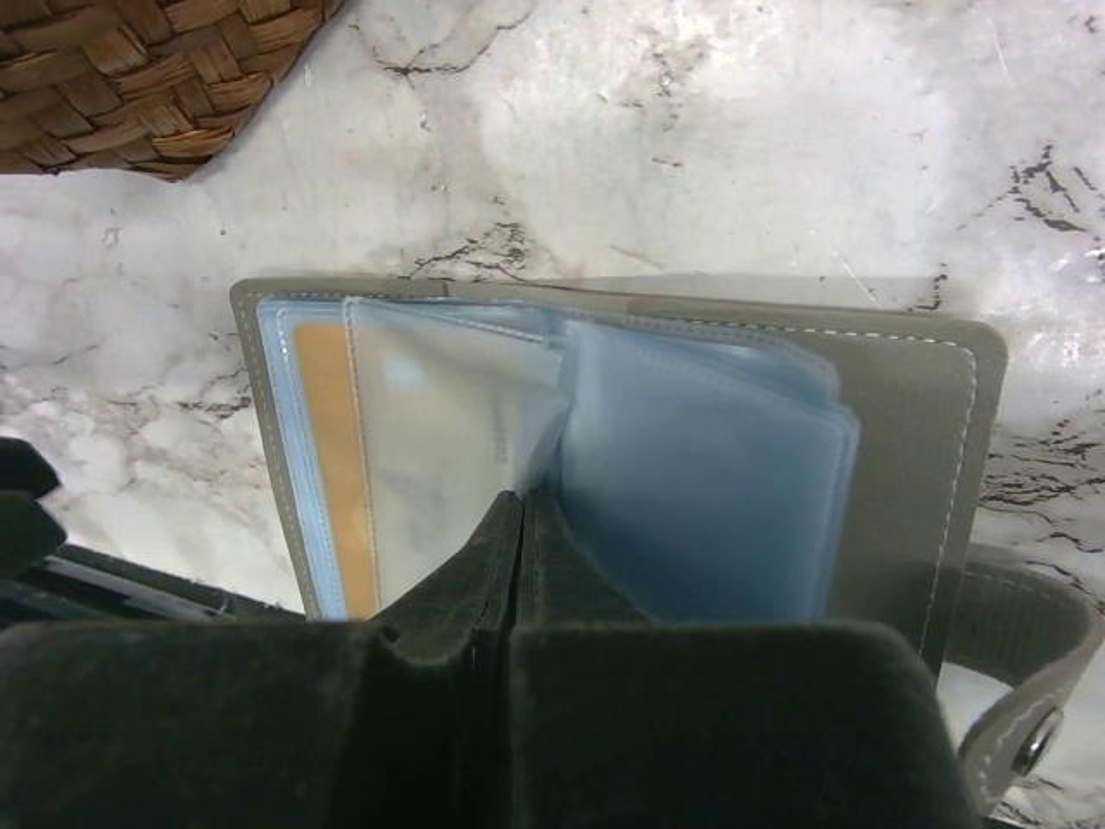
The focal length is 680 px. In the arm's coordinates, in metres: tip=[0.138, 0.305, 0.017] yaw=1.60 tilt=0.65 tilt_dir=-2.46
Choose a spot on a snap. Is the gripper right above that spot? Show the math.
Snap: pixel (1036, 745)
Where the gripper would land: (542, 494)
Offset right in the image ≈ 0.099 m
Offset up in the image ≈ -0.024 m
Image right, in the arm's axes = (cos(yaw), sin(yaw)) = (cos(1.60), sin(1.60)) = (-0.029, 1.000)
Image up, in the arm's axes = (-sin(yaw), cos(yaw)) = (-1.000, -0.029)
Move = offset right · image right + offset up · image up = 0.099 · (-0.029, 1.000) + (-0.024) · (-1.000, -0.029) = (0.021, 0.100) m
Goal = tip + move = (0.138, 0.305) + (0.021, 0.100) = (0.159, 0.405) m
Length of the move = √(0.021² + 0.100²) = 0.102 m
Lined up (within 0.02 m)? 0.102 ≥ 0.02, so no
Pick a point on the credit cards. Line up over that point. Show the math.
Credit cards: pixel (434, 468)
Where the gripper would land: (542, 494)
Offset right in the image ≈ -0.025 m
Offset up in the image ≈ 0.004 m
Image right, in the arm's axes = (cos(yaw), sin(yaw)) = (cos(1.60), sin(1.60)) = (-0.029, 1.000)
Image up, in the arm's axes = (-sin(yaw), cos(yaw)) = (-1.000, -0.029)
Move = offset right · image right + offset up · image up = -0.025 · (-0.029, 1.000) + 0.004 · (-1.000, -0.029) = (-0.003, -0.025) m
Goal = tip + move = (0.138, 0.305) + (-0.003, -0.025) = (0.135, 0.280) m
Length of the move = √((-0.003)² + (-0.025)²) = 0.025 m
Lined up before moving (within 0.02 m)? 0.025 ≥ 0.02, so no
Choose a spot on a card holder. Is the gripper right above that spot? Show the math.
Card holder: pixel (933, 434)
Where the gripper would land: (542, 494)
Offset right in the image ≈ 0.075 m
Offset up in the image ≈ 0.028 m
Image right, in the arm's axes = (cos(yaw), sin(yaw)) = (cos(1.60), sin(1.60)) = (-0.029, 1.000)
Image up, in the arm's axes = (-sin(yaw), cos(yaw)) = (-1.000, -0.029)
Move = offset right · image right + offset up · image up = 0.075 · (-0.029, 1.000) + 0.028 · (-1.000, -0.029) = (-0.030, 0.074) m
Goal = tip + move = (0.138, 0.305) + (-0.030, 0.074) = (0.108, 0.379) m
Length of the move = √((-0.030)² + 0.074²) = 0.080 m
Lined up (within 0.02 m)? 0.080 ≥ 0.02, so no
